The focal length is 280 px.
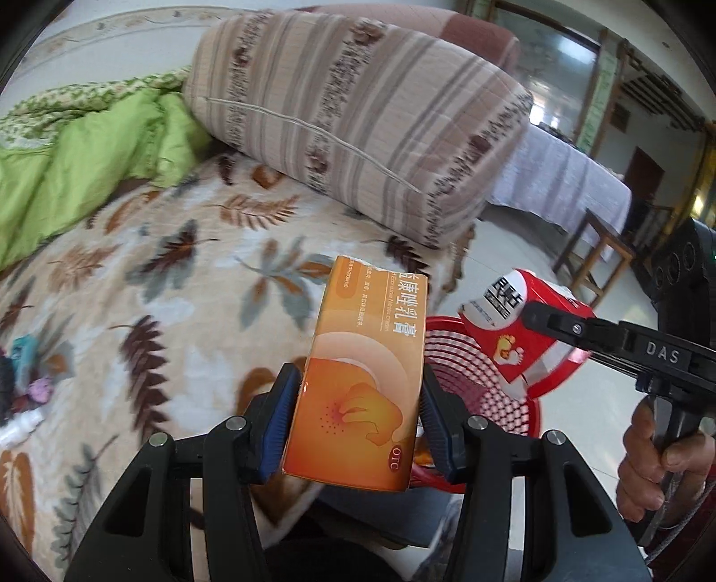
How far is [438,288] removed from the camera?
44.6cm

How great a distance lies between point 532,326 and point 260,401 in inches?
5.91

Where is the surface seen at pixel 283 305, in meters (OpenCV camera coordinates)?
(-0.083, 0.007, 0.303)

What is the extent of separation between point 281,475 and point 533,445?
20.3 centimetres

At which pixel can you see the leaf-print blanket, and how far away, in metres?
[134,287], 0.276 metres

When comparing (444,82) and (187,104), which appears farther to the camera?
(187,104)

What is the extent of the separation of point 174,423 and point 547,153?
6.392 feet

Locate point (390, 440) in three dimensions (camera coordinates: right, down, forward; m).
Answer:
(0.012, 0.050, 0.087)

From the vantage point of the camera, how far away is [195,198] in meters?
0.45

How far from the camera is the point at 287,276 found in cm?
33.8

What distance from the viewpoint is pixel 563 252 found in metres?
1.38

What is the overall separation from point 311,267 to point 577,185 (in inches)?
71.12

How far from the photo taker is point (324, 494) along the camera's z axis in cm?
30.1

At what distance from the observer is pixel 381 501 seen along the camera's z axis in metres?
0.31

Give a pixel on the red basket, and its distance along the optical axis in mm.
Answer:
(483, 385), 335 mm

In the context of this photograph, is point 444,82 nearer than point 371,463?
No

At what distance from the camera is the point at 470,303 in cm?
18.5

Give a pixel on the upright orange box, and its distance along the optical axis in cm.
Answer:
(358, 381), 9.9 cm

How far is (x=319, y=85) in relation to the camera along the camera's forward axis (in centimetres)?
36.6

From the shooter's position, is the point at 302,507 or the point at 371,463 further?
the point at 302,507
